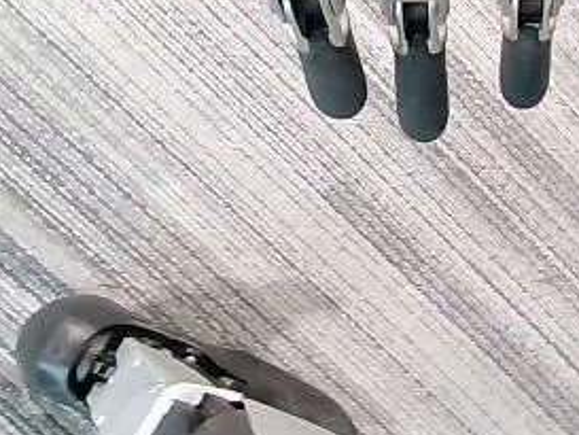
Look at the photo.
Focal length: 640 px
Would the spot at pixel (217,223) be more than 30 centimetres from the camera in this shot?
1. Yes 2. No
1
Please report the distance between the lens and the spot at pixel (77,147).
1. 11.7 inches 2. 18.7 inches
2
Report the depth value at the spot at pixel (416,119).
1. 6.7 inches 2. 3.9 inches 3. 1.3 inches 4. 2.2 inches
1
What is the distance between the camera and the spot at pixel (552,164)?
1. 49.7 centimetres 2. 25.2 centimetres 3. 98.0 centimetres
1
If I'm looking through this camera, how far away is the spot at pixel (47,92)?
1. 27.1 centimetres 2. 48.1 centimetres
2
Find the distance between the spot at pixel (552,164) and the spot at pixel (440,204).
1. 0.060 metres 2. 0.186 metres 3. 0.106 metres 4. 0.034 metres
3
